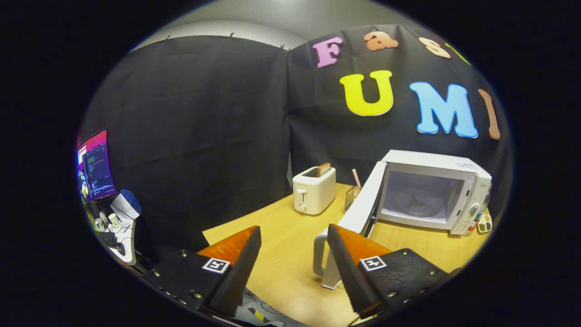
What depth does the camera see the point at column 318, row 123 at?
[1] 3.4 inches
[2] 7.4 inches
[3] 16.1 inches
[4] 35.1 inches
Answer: 4
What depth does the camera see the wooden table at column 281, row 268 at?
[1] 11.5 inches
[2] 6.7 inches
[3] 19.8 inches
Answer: 1
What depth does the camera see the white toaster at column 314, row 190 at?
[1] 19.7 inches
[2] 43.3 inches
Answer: 1
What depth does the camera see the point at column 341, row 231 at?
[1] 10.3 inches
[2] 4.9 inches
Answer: 2
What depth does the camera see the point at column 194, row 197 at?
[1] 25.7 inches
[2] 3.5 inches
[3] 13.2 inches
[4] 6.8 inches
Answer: 1
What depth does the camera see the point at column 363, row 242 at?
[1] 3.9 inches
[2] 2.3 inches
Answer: 1
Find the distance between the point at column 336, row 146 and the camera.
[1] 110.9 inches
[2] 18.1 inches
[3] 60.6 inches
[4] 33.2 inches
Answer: 4
